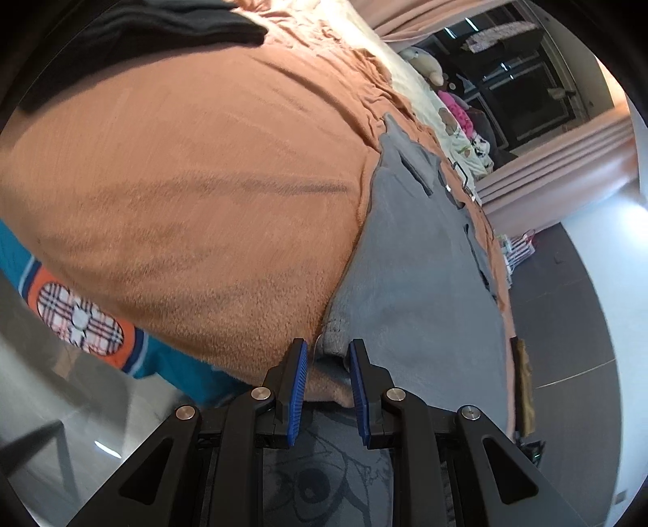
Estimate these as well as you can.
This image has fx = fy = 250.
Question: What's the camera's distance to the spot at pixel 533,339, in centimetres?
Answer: Around 129.4 centimetres.

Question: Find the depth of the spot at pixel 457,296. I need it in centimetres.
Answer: Around 31.1 centimetres.

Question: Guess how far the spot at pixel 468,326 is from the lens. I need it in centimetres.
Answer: Around 31.2 centimetres.

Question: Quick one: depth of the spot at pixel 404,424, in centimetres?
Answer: Around 6.1 centimetres.

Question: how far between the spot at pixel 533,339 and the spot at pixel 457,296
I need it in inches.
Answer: Around 66.9 inches.

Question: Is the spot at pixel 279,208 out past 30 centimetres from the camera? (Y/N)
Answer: N.

